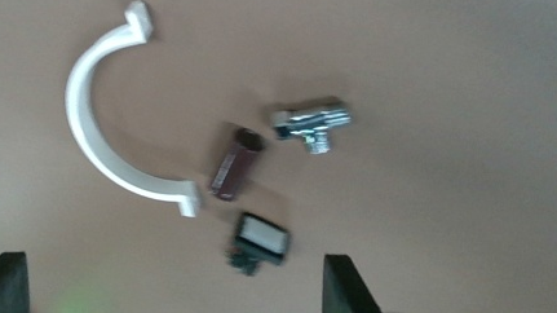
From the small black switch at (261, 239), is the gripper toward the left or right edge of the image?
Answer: left
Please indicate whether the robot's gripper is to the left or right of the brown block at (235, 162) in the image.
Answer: left
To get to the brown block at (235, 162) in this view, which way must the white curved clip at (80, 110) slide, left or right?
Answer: right
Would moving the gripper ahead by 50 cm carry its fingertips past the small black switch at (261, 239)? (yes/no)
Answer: yes
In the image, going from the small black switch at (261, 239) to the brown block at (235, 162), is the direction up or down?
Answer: up
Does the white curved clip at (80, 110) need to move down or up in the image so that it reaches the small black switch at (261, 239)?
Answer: down
